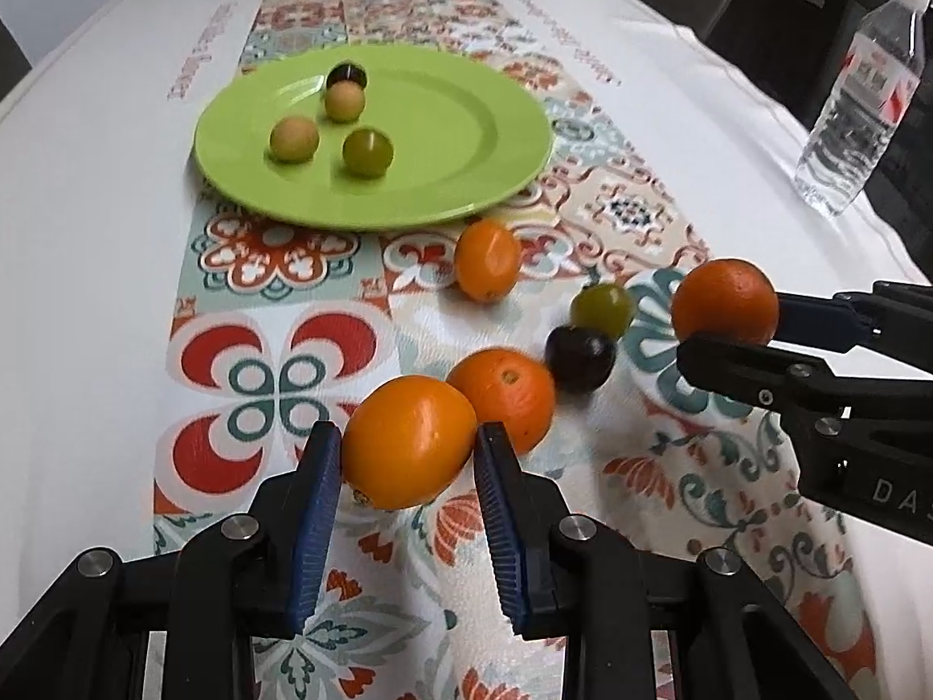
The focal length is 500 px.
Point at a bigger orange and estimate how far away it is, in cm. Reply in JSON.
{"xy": [411, 436], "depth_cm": 11.0}
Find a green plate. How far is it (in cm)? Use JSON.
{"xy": [468, 135], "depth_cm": 29.8}
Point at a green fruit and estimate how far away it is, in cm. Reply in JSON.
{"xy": [603, 305], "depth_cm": 19.4}
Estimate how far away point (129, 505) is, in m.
0.154
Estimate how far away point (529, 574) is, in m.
0.066
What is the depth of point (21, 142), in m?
0.315
